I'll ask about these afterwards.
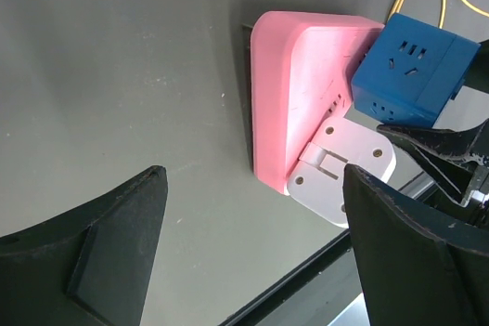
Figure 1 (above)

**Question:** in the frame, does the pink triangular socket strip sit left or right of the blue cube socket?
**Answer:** left

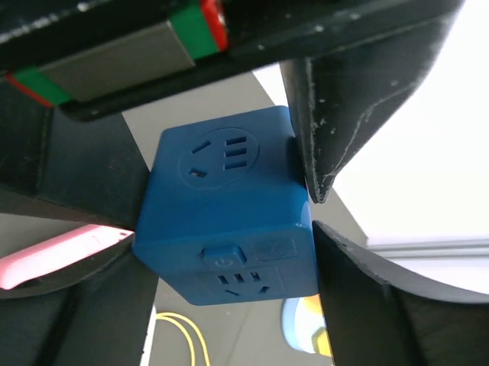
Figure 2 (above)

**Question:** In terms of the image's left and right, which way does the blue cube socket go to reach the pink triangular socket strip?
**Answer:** left

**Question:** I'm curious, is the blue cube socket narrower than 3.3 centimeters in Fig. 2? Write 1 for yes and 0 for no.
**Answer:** 0

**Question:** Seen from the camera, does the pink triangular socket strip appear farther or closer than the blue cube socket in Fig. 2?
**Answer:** farther

